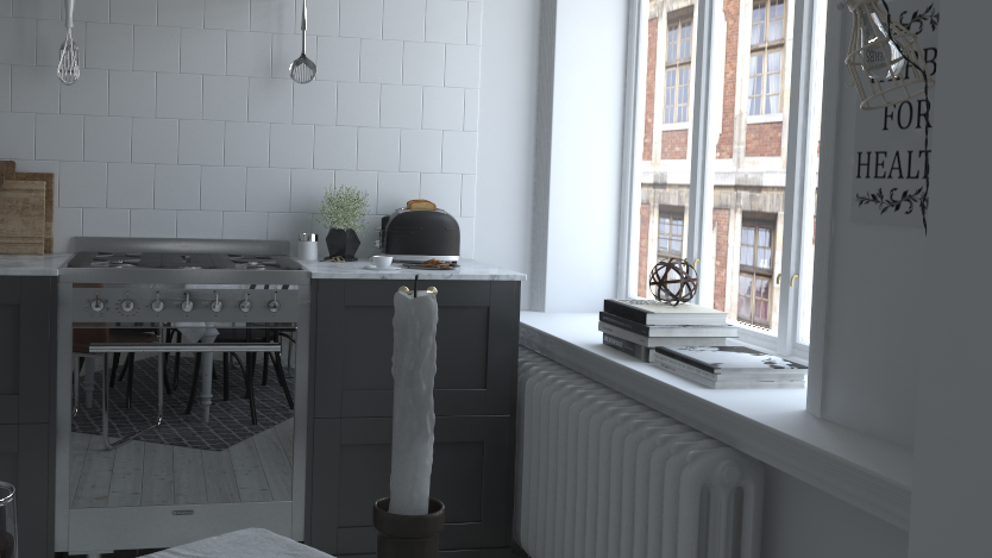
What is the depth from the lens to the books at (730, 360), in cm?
286.0
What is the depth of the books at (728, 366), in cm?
286.2
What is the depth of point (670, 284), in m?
3.167
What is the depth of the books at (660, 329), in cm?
321.6
